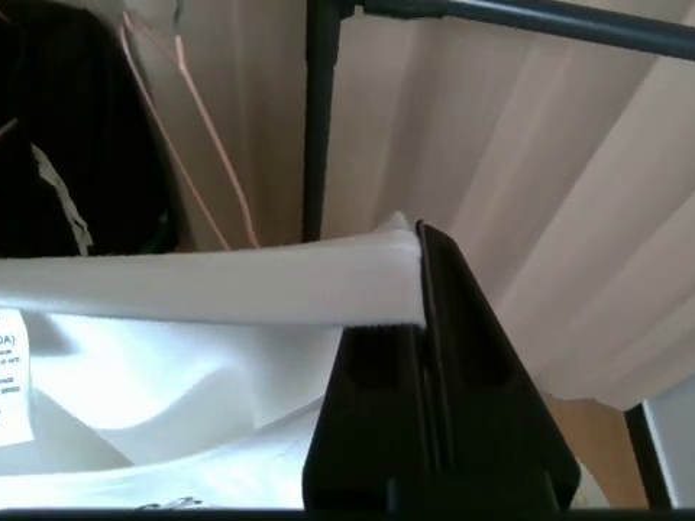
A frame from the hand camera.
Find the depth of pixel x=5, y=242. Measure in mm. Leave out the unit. 519
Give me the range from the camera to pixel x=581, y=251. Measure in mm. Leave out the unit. 779
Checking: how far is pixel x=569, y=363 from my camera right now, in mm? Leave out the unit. 1189
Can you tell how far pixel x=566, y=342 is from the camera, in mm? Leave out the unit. 1084
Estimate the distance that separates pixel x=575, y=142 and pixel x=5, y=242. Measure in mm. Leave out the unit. 679
